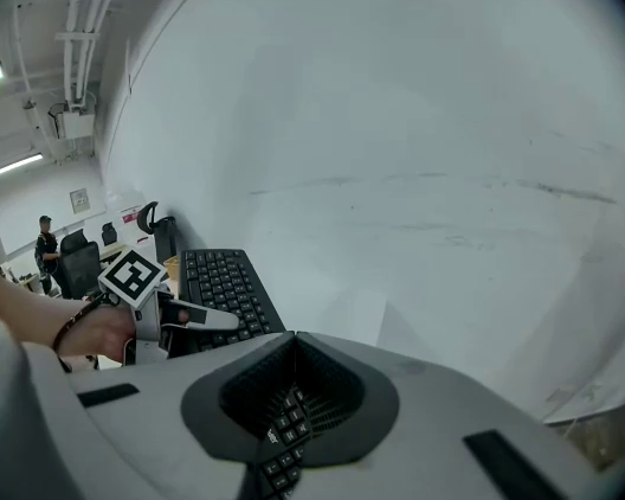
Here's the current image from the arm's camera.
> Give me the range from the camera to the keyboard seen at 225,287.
10.7 inches.
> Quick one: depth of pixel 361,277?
18.7 inches.
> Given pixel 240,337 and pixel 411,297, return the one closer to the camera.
Pixel 240,337.
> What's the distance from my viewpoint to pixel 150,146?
28.9 inches.
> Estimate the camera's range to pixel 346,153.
14.8 inches.
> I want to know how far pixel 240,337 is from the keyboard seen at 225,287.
3.4 inches.
